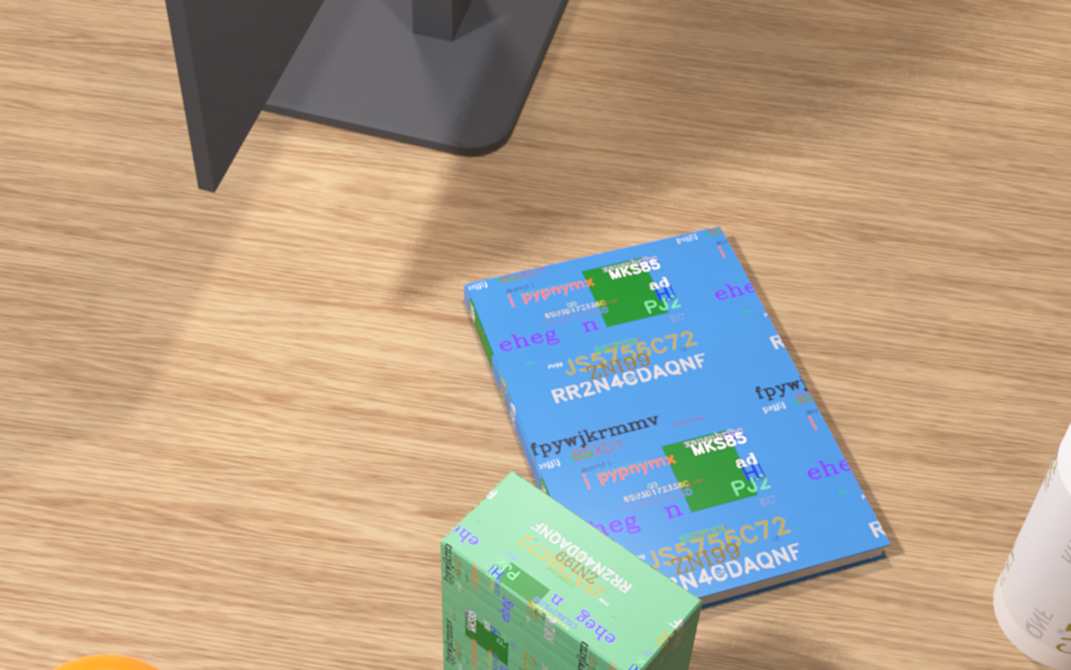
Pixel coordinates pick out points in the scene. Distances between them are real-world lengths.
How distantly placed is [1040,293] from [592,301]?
24.6 cm

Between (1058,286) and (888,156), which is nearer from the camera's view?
(1058,286)

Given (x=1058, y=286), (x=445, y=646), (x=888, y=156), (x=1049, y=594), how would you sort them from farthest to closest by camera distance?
(x=888, y=156) > (x=1058, y=286) > (x=1049, y=594) > (x=445, y=646)

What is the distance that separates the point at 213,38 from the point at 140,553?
0.247m

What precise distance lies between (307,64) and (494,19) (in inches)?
4.67

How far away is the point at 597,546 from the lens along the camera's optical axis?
1.961 feet

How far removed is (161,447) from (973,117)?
1.676 ft

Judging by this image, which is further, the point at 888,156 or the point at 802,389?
the point at 888,156

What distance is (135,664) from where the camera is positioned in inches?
27.15

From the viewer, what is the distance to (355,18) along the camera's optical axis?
3.367 ft

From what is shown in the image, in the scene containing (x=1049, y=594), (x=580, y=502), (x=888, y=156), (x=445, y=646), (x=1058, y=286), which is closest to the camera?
(x=445, y=646)

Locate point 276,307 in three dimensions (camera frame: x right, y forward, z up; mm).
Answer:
(-137, 893, 14)

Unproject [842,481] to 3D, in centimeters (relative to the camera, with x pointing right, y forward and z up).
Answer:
(14.9, 81.7, -7.1)

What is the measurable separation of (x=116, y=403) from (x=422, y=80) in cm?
27.4

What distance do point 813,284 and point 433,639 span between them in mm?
296

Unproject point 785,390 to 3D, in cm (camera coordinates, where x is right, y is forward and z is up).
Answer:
(12.6, 85.1, -2.8)

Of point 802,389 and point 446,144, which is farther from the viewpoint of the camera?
point 446,144

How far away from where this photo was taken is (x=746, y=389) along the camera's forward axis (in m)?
0.851

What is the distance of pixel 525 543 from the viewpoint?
59.8 cm

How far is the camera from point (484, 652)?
63.3 centimetres

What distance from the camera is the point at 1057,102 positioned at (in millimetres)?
1013

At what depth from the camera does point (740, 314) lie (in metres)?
0.882

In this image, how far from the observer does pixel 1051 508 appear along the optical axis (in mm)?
713
